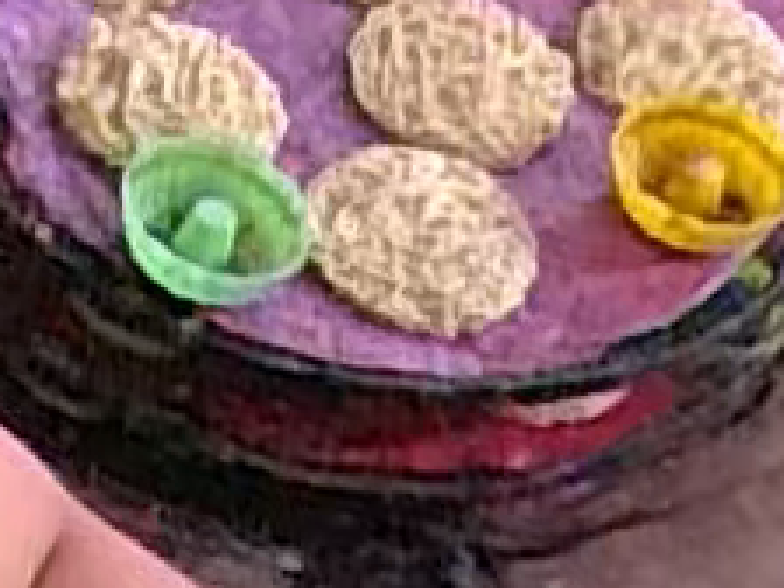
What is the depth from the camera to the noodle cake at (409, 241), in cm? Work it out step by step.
Opposite edges: (313, 244), (537, 244)
True size across the view ≈ 7.5 cm
Apparent size = 537 - 313 = 224 px
Focal length ≈ 2260 px
Depth = focal length × true size / apparent size = 2260 × 7.5 / 224 = 75.7 cm
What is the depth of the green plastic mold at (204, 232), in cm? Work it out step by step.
Opposite edges: (120, 218), (311, 220)
True size across the view ≈ 6.2 cm
Apparent size = √((311 - 120)² + (220 - 218)²) = 191 px
Depth = focal length × true size / apparent size = 2260 × 6.2 / 191 = 73.4 cm
